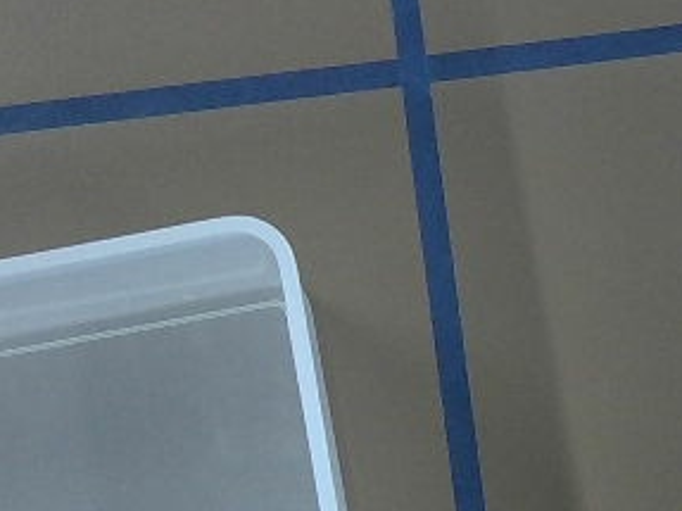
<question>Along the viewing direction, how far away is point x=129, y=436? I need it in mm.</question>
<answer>374 mm</answer>
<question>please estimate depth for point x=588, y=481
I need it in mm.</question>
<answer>361 mm</answer>
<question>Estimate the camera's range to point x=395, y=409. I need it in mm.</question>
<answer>368 mm</answer>
